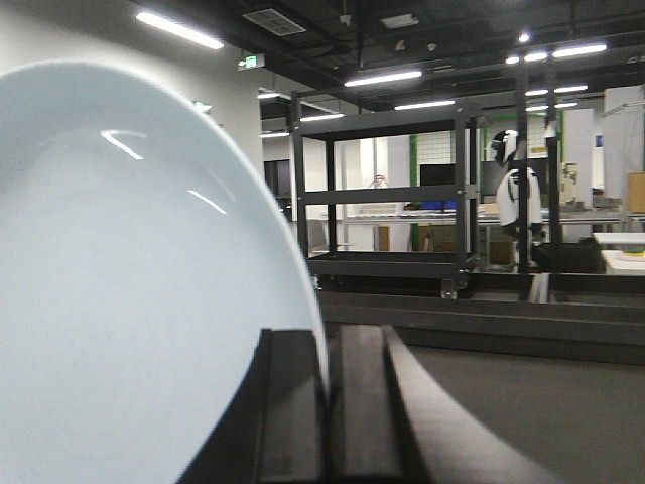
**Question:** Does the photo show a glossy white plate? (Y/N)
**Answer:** Y

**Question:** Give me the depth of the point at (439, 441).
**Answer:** 72 millimeters

